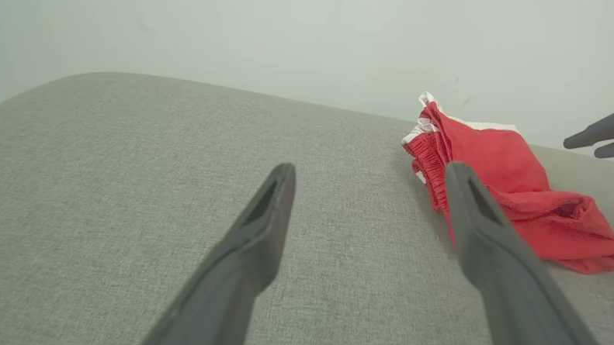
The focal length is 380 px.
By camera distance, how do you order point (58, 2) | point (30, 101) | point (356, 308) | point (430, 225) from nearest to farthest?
point (356, 308), point (430, 225), point (30, 101), point (58, 2)

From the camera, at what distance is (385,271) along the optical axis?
0.259m

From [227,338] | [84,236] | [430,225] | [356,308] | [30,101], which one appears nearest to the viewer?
[227,338]

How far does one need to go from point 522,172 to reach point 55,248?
0.368 metres

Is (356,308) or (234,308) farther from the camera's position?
(356,308)

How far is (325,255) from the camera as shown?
0.266 meters

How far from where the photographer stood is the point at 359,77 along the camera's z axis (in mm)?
678

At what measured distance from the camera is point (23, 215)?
0.275m

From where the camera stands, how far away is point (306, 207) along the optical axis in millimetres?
304

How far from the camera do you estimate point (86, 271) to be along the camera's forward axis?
243 millimetres

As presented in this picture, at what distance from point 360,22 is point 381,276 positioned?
503 millimetres

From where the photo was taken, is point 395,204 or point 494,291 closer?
point 494,291

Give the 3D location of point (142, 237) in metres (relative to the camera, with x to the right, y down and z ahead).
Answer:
(-0.107, 0.043, 0.266)

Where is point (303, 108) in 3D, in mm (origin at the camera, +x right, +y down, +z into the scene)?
(-3, -82, 482)

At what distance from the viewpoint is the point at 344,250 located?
271mm

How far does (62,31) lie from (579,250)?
835 millimetres

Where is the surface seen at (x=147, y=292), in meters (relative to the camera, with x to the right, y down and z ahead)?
(-0.092, 0.070, 0.234)

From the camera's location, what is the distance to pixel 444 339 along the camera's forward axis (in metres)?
0.223

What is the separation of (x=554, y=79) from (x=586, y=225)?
49.6cm

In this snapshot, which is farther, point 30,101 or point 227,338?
point 30,101

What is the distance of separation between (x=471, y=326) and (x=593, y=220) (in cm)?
13.7

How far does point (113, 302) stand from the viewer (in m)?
0.228

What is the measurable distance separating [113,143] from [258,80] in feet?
1.253
